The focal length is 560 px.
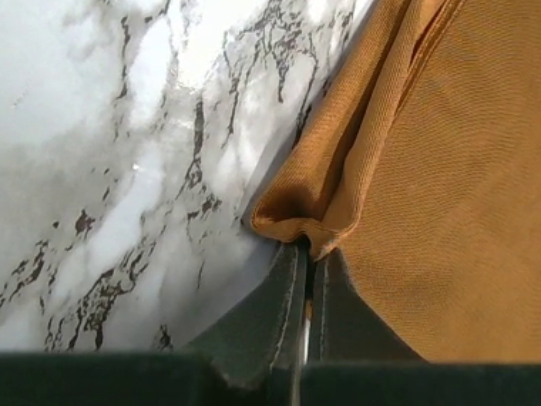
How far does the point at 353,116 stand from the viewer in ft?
0.488

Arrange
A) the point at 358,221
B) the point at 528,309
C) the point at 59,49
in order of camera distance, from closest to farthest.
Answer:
the point at 59,49
the point at 358,221
the point at 528,309

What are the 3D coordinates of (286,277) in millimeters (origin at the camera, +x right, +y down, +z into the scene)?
(4, 15, 116)

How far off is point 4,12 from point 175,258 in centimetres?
6.2

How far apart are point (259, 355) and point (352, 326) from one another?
0.70 inches

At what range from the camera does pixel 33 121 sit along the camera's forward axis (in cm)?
11.6

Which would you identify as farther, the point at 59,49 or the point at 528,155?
the point at 528,155

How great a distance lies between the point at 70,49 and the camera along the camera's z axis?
0.116m

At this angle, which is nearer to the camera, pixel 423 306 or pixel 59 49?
pixel 59 49

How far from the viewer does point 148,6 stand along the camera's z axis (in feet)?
0.399

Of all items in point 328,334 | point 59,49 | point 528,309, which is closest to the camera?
point 328,334

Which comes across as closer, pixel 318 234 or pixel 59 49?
pixel 59 49

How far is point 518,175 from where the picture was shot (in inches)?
7.55

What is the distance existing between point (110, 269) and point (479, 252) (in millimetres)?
123

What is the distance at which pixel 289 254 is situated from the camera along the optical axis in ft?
0.431

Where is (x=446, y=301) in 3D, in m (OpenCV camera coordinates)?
(0.059, 0.033, 0.183)

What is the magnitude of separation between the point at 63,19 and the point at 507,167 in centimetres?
14.6

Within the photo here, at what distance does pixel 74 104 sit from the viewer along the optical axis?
119mm

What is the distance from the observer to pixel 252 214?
0.469 feet

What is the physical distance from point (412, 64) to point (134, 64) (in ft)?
0.252

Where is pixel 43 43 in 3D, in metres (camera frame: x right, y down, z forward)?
(-0.044, -0.031, 0.114)

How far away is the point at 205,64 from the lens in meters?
0.131

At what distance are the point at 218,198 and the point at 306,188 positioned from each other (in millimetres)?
23
